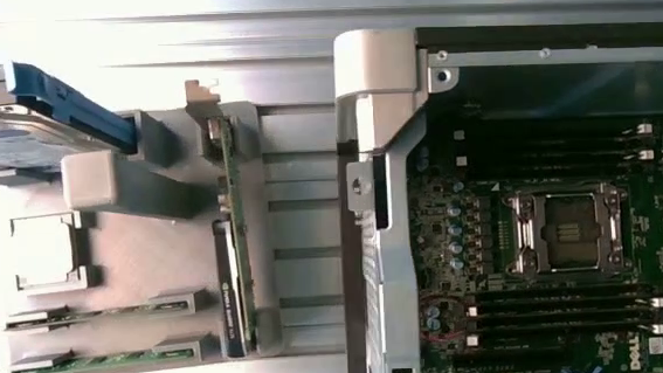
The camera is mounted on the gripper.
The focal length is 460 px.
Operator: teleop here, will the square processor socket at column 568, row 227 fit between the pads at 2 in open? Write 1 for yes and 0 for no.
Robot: 0
